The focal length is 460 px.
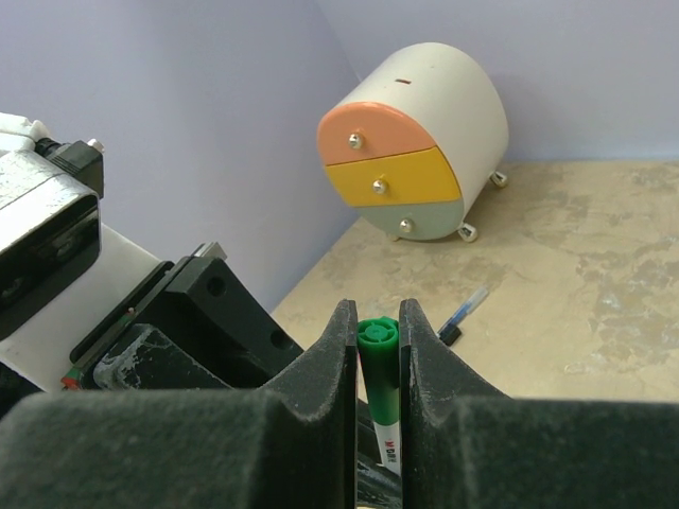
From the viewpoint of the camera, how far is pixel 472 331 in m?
0.542

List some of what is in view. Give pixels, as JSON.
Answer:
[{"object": "black cap", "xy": [449, 334]}, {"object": "white barrel", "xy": [389, 440]}]

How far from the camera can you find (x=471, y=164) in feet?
1.951

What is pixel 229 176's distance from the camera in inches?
31.70

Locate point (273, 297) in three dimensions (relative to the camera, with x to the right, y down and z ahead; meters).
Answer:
(-0.123, 0.081, 0.880)

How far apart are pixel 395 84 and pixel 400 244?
272mm

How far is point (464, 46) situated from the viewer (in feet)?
2.273

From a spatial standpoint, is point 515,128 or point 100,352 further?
point 515,128

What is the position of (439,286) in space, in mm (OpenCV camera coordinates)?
(141, 45, 635)

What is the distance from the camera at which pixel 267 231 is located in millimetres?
859

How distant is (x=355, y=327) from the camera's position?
0.382 feet

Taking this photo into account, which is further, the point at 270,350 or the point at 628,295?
the point at 628,295

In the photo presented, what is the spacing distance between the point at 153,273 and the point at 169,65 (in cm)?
65.3

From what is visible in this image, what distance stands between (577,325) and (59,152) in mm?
476

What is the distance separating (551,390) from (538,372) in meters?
0.026

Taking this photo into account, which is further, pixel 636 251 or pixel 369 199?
pixel 369 199

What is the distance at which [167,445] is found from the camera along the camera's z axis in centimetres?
3.3

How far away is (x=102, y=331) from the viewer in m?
0.165
